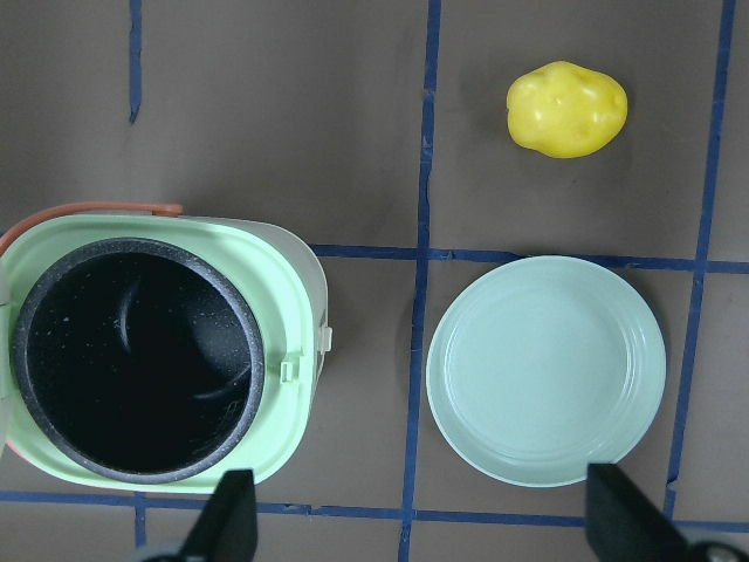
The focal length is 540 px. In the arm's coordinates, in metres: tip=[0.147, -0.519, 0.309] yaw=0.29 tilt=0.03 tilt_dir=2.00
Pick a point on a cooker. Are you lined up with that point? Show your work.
Cooker: at (294, 281)
Where the gripper would land: (395, 323)
Gap right in the picture ≈ -0.058 m
Gap up in the picture ≈ 0.050 m
Picture right, in the arm's axes = (cos(yaw), sin(yaw)) = (cos(0.29), sin(0.29)) = (0.958, 0.286)
Picture up, in the arm's axes = (-sin(yaw), cos(yaw)) = (-0.286, 0.958)
Move = gap right × picture right + gap up × picture up = -0.058 × (0.958, 0.286) + 0.050 × (-0.286, 0.958) = (-0.070, 0.031) m
New position = tip + move = (0.147, -0.519) + (-0.070, 0.031) = (0.077, -0.488) m
Distance to move = √((-0.070)² + 0.031²) = 0.077 m
Lined up (within 0.02 m)? 0.077 ≥ 0.02, so no
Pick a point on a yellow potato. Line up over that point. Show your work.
Yellow potato: at (567, 108)
Where the gripper would land: (395, 323)
Gap right in the picture ≈ 0.130 m
Gap up in the picture ≈ 0.166 m
Picture right, in the arm's axes = (cos(yaw), sin(yaw)) = (cos(0.29), sin(0.29)) = (0.958, 0.286)
Picture up, in the arm's axes = (-sin(yaw), cos(yaw)) = (-0.286, 0.958)
Move = gap right × picture right + gap up × picture up = 0.130 × (0.958, 0.286) + 0.166 × (-0.286, 0.958) = (0.077, 0.196) m
New position = tip + move = (0.147, -0.519) + (0.077, 0.196) = (0.224, -0.323) m
Distance to move = √(0.077² + 0.196²) = 0.211 m
Lined up already (within 0.02 m)? 0.211 ≥ 0.02, so no
